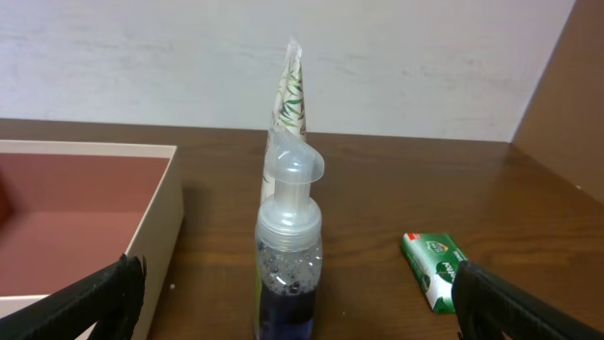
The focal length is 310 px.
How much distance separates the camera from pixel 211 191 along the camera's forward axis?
0.42m

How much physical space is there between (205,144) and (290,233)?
40.1 centimetres

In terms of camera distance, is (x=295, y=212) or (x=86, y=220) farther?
(x=86, y=220)

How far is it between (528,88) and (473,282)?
686 millimetres

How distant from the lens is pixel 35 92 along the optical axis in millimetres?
536

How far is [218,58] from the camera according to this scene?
53.5cm

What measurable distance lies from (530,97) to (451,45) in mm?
214

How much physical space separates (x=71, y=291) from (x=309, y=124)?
0.56 meters

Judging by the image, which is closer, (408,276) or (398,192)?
(408,276)

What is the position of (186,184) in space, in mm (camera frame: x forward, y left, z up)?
(435, 161, -20)

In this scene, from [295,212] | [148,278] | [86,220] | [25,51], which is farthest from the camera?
[25,51]

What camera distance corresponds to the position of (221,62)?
21.19 inches

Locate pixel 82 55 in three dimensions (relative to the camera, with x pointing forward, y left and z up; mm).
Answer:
(512, 367, 191)

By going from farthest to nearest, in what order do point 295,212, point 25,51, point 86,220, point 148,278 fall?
point 25,51 → point 86,220 → point 148,278 → point 295,212

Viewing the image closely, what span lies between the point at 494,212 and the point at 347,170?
217 mm

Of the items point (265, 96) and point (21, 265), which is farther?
point (265, 96)

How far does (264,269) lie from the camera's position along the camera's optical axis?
194mm

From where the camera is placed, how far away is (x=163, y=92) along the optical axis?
55.7cm

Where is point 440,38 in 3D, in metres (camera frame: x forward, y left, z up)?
(0.548, -0.242, 0.231)

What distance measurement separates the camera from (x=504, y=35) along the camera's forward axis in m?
0.56

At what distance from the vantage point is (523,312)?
0.219 feet

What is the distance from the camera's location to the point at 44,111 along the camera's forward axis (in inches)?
21.85

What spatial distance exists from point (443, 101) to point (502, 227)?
0.29 metres
